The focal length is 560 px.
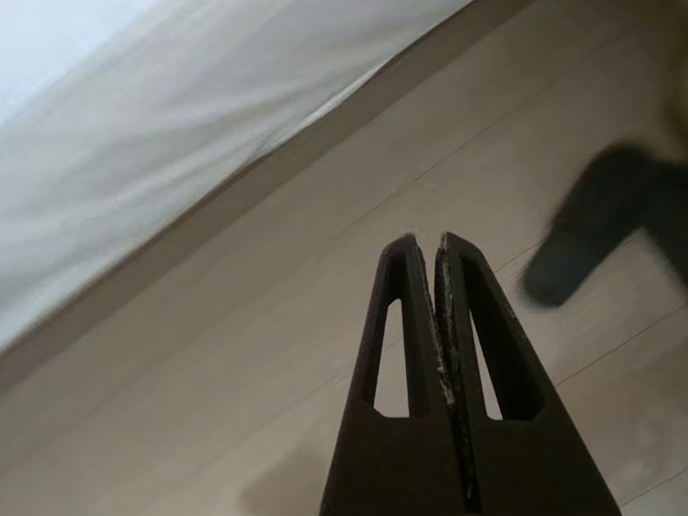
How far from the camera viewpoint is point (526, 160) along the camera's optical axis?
864 mm

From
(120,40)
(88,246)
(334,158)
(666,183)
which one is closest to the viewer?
(120,40)

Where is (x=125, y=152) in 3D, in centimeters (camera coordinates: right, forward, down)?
(-19.3, 51.7, -9.3)

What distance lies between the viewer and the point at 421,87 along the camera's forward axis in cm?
92.3

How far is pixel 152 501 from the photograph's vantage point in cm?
102.5

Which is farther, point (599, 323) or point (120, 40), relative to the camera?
point (599, 323)

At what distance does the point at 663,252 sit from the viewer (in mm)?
820

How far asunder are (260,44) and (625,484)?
2.646ft

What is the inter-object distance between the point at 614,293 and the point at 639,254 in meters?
0.072

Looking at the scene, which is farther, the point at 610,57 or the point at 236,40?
the point at 610,57

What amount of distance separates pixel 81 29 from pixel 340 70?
0.224 metres

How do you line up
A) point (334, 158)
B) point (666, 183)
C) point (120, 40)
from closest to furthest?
point (120, 40) → point (666, 183) → point (334, 158)

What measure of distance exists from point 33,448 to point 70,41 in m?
0.922

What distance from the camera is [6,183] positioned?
0.501 meters

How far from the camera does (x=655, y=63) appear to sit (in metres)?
0.839

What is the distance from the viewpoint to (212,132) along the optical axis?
543 mm

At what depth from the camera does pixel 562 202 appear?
85.6 cm

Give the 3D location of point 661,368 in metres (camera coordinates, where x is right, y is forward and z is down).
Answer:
(0.483, 0.808, 0.168)

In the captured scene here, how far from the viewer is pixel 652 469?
813 millimetres

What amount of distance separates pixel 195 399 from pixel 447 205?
1.831 ft

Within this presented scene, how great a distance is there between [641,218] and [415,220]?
0.350 metres

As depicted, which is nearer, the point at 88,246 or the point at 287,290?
the point at 88,246

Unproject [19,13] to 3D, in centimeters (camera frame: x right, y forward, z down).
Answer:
(-24.7, 45.5, -18.7)
